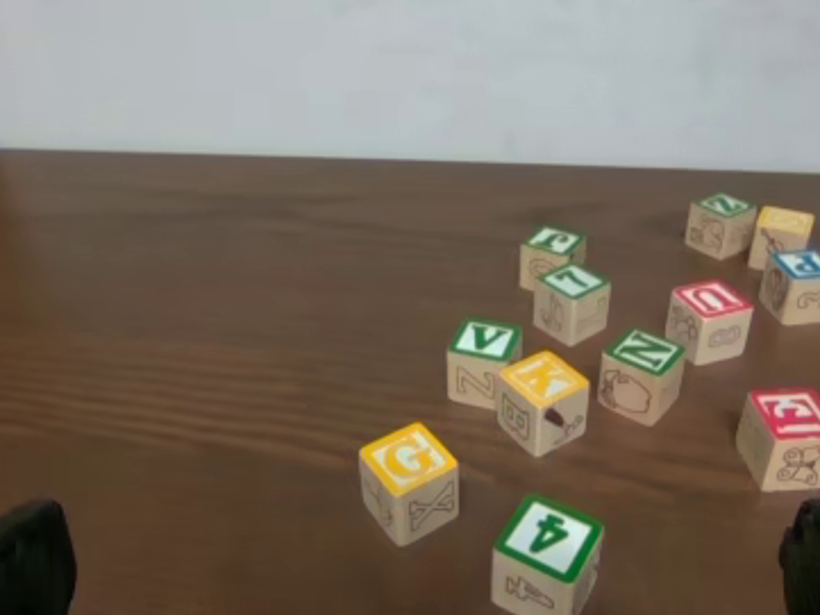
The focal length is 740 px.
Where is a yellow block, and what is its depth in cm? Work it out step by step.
Pixel: (407, 459)
Edge pixels: (377, 473), (438, 442)
Apparent span = sqrt((438 - 377)^2 + (473 - 442)^2) = 68 px
True span: about 2.7 cm
Depth = focal length * true span / apparent span = 740 * 2.7 / 68 = 29.4 cm
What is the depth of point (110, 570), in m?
0.286
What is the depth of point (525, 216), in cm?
52.9
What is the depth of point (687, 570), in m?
0.276
